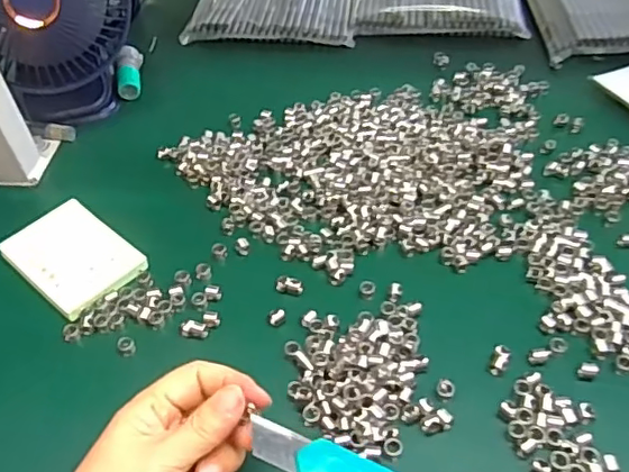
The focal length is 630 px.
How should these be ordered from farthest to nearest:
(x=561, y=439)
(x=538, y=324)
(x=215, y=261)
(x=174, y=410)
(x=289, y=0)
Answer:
1. (x=289, y=0)
2. (x=215, y=261)
3. (x=538, y=324)
4. (x=561, y=439)
5. (x=174, y=410)

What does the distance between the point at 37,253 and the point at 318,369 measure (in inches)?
9.22

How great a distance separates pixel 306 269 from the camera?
458mm

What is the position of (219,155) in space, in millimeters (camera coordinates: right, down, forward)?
(-80, -68, 533)

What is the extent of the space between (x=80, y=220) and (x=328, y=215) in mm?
191

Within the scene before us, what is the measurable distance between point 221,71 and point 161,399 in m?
0.436

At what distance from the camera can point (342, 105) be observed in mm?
590

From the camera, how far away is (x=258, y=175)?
523 millimetres

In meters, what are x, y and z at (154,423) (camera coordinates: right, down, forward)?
(-0.078, 0.091, 0.307)

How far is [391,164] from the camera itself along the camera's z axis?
0.512 m

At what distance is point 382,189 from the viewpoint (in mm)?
491

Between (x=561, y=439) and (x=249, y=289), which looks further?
(x=249, y=289)

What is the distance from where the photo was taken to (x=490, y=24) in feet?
2.217

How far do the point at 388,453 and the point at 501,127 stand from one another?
321 mm

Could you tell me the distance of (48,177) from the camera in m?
0.557

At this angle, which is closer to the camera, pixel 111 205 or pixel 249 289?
pixel 249 289

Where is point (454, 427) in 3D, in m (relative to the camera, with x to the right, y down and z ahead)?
(0.082, 0.112, 0.367)

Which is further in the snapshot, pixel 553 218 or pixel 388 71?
pixel 388 71

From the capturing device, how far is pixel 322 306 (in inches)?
17.06

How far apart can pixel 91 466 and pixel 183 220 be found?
0.242 metres

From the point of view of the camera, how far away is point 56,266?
0.462 metres

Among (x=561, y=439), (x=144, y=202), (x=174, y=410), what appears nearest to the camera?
(x=174, y=410)

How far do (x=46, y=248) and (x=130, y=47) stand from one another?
27.0 centimetres
